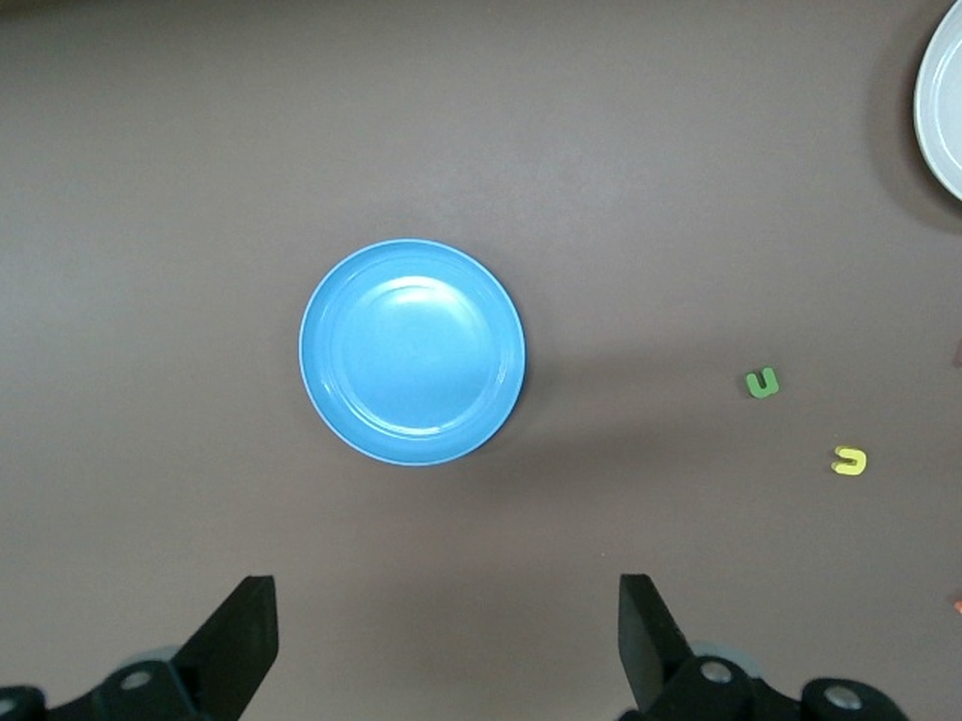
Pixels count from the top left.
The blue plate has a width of 19.8 cm.
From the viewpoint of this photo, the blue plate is 52.1 cm away.
